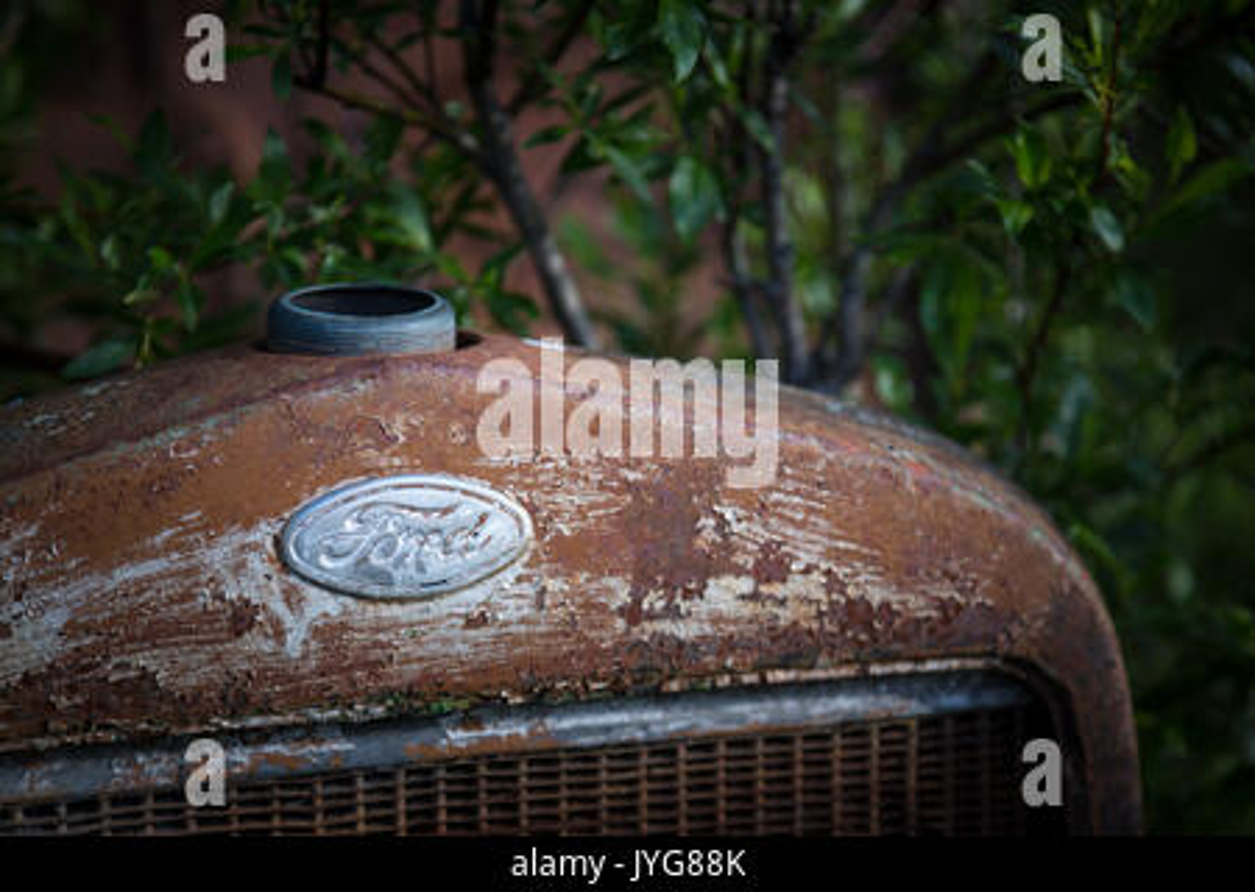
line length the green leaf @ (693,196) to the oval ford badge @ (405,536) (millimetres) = 276
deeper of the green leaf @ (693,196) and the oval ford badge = green leaf
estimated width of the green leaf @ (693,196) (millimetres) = 24
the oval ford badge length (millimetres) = 92
